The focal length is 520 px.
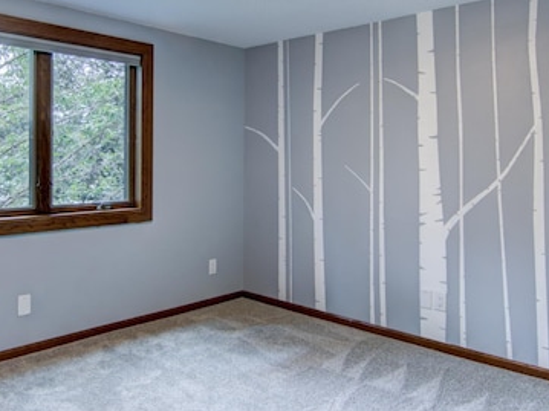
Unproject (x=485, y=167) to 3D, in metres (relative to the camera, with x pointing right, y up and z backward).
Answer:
(1.29, 0.25, -3.48)

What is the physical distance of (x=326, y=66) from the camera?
4097 millimetres

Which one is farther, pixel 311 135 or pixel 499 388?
pixel 311 135

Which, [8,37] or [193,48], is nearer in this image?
[8,37]

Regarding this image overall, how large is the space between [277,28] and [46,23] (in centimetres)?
170

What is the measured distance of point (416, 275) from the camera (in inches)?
149

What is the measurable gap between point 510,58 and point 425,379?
77.2 inches

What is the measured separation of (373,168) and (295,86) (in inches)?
37.7

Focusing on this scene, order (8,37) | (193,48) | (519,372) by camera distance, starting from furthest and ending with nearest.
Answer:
(193,48) → (519,372) → (8,37)

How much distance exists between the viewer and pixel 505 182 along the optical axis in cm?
341

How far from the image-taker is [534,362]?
338 cm

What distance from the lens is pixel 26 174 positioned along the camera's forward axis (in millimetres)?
3144

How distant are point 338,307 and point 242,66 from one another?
86.8 inches

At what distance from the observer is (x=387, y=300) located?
3.93 metres

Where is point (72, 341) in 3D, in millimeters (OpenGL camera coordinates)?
(-1344, -905, -3353)

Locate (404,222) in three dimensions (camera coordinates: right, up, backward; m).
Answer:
(0.88, -0.11, -3.83)

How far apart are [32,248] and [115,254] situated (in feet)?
2.11

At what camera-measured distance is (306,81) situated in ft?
13.8

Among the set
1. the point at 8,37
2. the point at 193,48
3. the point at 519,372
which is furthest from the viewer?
the point at 193,48

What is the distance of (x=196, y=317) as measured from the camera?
4079 millimetres

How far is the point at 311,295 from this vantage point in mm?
4325

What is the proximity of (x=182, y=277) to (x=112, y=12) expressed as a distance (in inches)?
82.6
